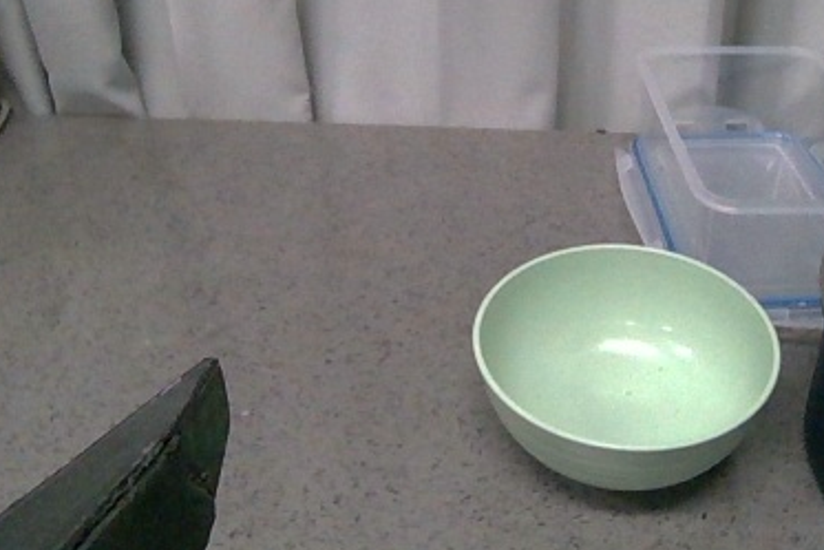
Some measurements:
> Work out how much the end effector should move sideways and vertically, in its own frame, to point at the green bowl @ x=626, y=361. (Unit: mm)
56 millimeters to the right, 235 millimeters down.
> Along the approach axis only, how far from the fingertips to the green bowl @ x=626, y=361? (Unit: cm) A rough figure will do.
About 27 centimeters.
